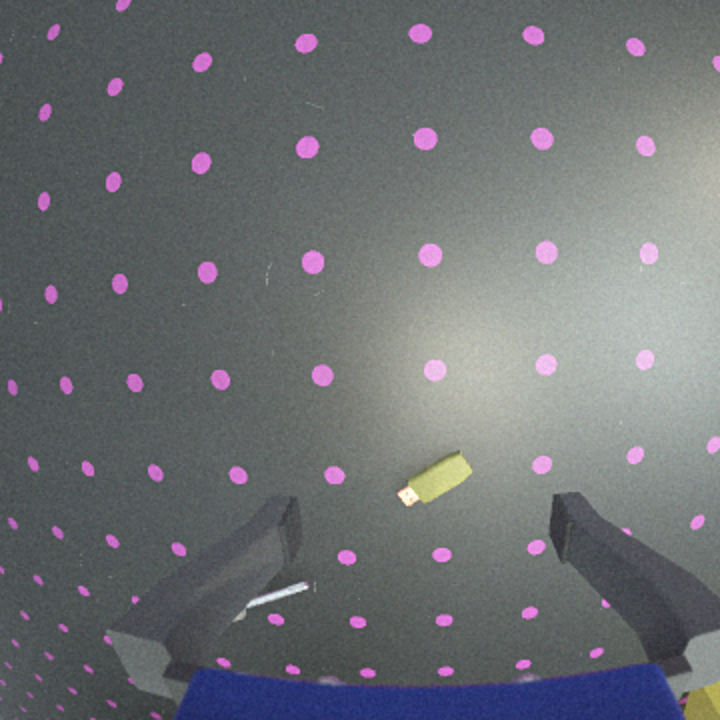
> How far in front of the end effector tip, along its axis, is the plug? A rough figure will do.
roughly 5 centimeters
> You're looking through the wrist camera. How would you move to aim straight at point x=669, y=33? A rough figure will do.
11 centimeters to the right and 18 centimeters up
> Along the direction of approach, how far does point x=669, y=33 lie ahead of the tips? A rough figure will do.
roughly 5 centimeters
